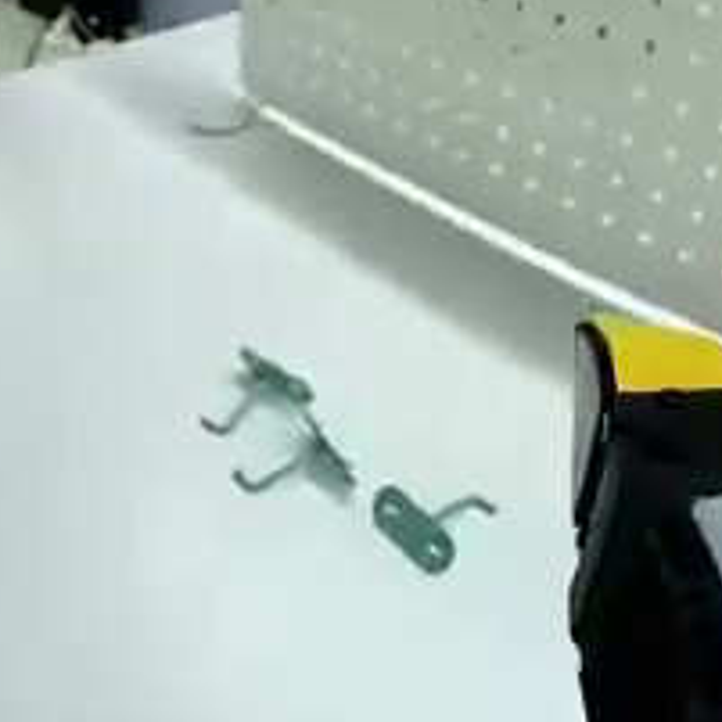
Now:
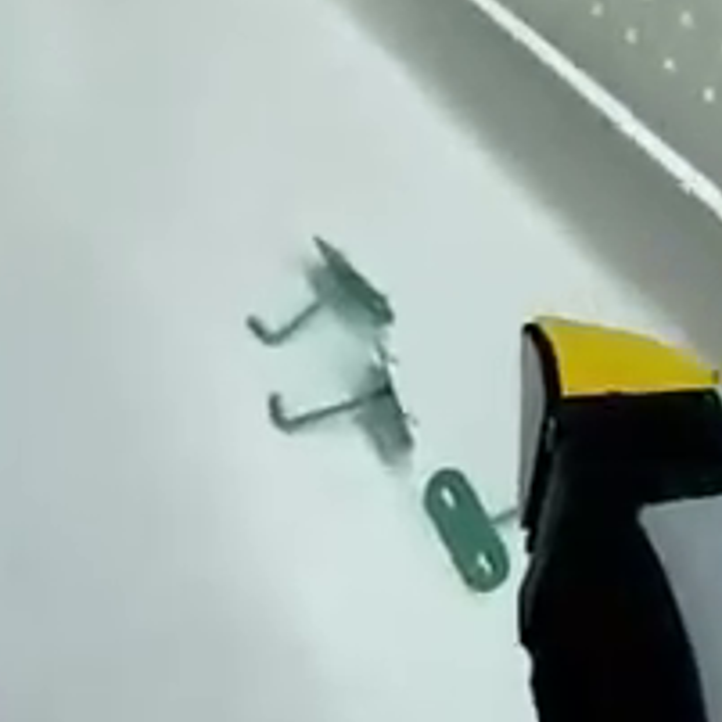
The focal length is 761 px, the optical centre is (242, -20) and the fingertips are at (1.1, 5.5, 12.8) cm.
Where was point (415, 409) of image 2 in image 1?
[348, 459]
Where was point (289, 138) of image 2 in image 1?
[197, 283]
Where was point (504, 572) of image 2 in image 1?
[461, 555]
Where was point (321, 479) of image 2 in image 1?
[285, 520]
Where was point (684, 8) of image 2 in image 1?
[535, 140]
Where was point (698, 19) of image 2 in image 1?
[548, 146]
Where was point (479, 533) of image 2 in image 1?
[425, 530]
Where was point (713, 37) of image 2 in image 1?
[563, 157]
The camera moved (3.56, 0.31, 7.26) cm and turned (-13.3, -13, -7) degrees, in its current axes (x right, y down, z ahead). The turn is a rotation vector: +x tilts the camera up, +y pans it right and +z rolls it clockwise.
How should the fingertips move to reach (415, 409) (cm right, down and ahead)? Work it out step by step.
Match in image 1: (348, 459)
Lens distortion: too large to triangulate
Depth ≈ 22.8 cm
Right of the camera ≈ 6.0 cm
Down from the camera ≈ 14.8 cm
Offset = (right, down, depth) − fingertips = (6.0, 14.8, 22.8) − (1.1, 5.5, 12.8) = (4.9, 9.3, 10.0) cm
If I closed now, would that point be between the fingertips? no
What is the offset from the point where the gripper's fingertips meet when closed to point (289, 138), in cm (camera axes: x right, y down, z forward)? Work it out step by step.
Match in image 1: (197, 283)
Lens distortion: too large to triangulate
Depth ≈ 34.9 cm
Right of the camera ≈ 2.2 cm
Down from the camera ≈ 7.4 cm
Offset = (right, down, depth) − fingertips = (2.2, 7.4, 34.9) − (1.1, 5.5, 12.8) = (1.1, 1.9, 22.1) cm
If I closed now, would that point be between the fingertips? no
